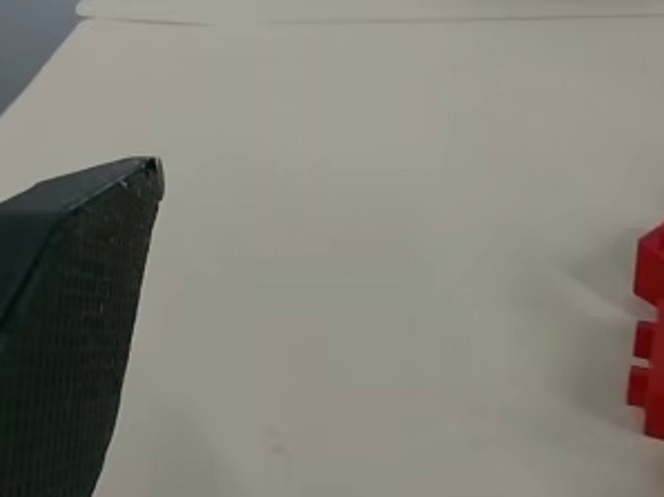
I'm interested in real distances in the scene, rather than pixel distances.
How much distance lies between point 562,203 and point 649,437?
0.098m

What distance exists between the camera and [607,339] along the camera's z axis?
22.6 centimetres

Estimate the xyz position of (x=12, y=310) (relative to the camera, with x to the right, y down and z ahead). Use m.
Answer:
(-0.024, 0.004, 0.068)

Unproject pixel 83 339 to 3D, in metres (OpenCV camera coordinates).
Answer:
(-0.022, 0.008, 0.080)

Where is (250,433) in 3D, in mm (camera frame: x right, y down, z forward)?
(-19, 43, 215)

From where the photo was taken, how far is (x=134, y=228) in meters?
0.096

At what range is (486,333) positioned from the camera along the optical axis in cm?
23.4

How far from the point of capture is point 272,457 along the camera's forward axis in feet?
0.683

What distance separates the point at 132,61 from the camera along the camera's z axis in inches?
16.38

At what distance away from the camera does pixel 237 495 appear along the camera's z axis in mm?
200

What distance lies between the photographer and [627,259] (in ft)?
0.825

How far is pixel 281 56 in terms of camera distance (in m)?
0.404

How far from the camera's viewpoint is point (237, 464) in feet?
0.681
